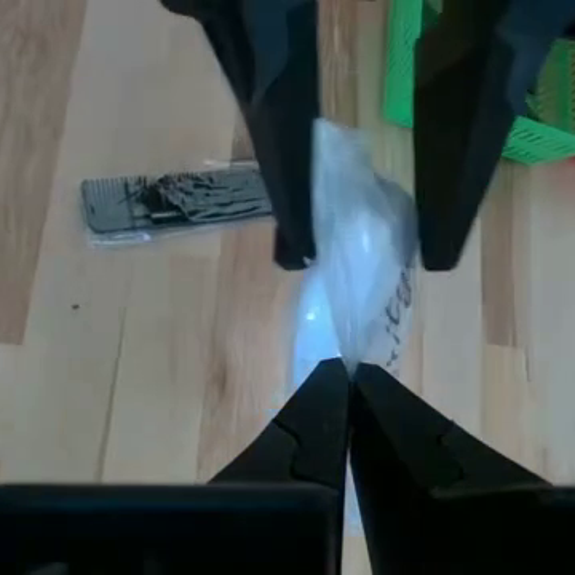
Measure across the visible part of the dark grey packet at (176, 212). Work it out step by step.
True span: about 3.2 cm
Edges: (173, 175), (179, 234)
Span in pixels = sqrt((179 - 173)^2 + (234 - 175)^2) = 59 px
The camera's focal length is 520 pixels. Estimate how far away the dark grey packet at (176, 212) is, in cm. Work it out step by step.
Distance = focal length * true span / span in pixels = 520 * 3.2 / 59 = 28.2 cm
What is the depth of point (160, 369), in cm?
26.0
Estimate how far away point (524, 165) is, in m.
0.377
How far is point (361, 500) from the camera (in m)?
0.091
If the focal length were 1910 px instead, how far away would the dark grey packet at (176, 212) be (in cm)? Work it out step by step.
Distance = focal length * true span / span in pixels = 1910 * 3.2 / 59 = 103.6 cm
